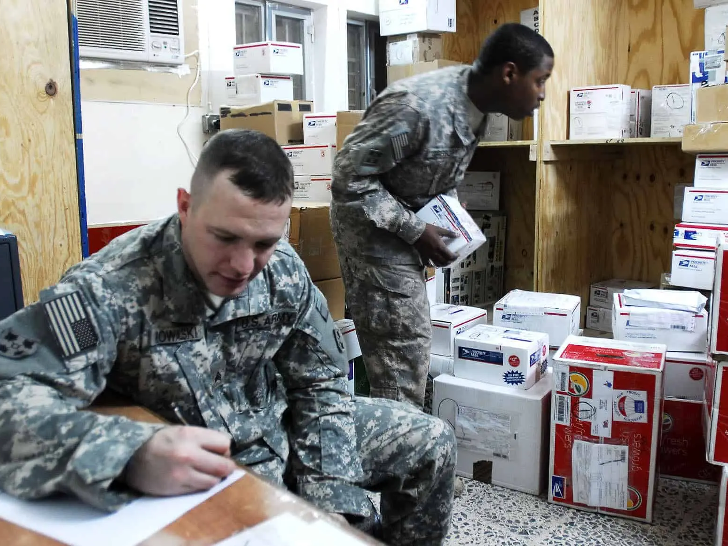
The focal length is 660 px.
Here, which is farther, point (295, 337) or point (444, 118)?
point (444, 118)

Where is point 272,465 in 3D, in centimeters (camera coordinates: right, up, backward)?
(-16, -33, -113)

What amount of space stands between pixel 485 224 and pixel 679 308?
6.31 ft

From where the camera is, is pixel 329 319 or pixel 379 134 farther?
pixel 379 134

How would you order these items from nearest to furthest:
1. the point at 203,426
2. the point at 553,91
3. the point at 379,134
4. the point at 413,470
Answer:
the point at 203,426 → the point at 413,470 → the point at 379,134 → the point at 553,91

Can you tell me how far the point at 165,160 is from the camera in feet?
11.4

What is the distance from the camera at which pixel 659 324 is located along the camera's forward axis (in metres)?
2.23

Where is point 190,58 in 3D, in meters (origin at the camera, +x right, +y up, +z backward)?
(-0.91, 1.12, -3.48)

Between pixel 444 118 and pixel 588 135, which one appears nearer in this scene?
pixel 444 118

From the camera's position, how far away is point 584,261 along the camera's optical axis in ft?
11.9

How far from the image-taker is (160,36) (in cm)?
333

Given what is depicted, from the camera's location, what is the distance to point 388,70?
3.89 metres

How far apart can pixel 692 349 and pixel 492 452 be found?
77cm

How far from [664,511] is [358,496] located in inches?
49.6

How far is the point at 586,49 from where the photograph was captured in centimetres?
336

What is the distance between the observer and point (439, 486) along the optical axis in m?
1.30

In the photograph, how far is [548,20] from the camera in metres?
3.06

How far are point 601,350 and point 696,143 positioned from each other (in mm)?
953

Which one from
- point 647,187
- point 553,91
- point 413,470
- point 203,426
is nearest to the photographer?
point 203,426

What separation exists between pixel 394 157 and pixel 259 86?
1.70 metres

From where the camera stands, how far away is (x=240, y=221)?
95cm

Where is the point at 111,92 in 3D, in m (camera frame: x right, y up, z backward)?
(-1.22, 0.87, -3.22)

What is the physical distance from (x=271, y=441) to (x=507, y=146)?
2.81m
